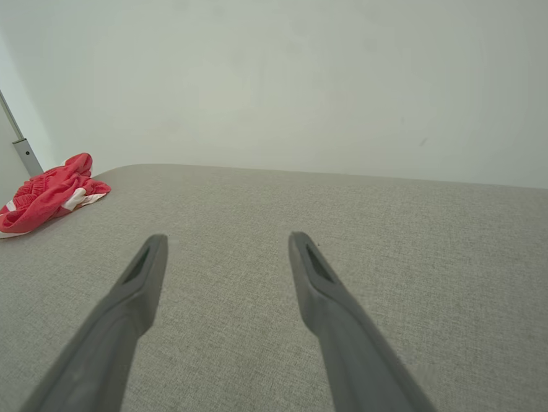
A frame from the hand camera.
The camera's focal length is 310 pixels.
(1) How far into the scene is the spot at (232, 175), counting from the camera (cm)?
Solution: Around 45.7cm.
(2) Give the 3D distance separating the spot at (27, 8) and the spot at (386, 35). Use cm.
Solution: Around 91.2cm.
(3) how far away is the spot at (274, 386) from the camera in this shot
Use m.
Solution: Around 0.160m.
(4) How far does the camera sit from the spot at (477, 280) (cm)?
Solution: Around 21.1cm.
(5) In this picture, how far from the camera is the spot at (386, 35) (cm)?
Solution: Around 48.5cm.
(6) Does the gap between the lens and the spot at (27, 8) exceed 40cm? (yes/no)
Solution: Yes.
